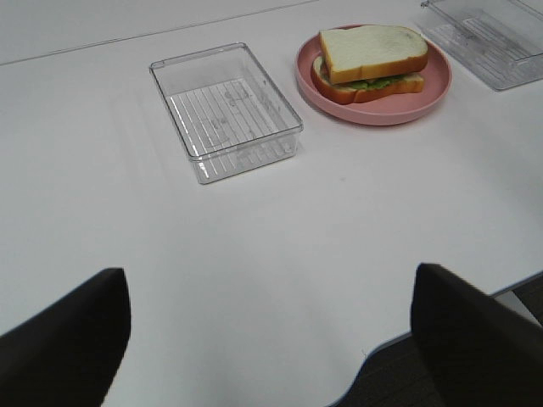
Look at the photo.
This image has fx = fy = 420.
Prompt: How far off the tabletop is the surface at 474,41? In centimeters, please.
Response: 4.0

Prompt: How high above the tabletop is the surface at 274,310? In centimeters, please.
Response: 0.0

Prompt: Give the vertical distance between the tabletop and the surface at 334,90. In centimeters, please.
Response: 2.2

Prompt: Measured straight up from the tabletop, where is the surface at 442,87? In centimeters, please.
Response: 2.2

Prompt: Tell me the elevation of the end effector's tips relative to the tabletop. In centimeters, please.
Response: 24.4

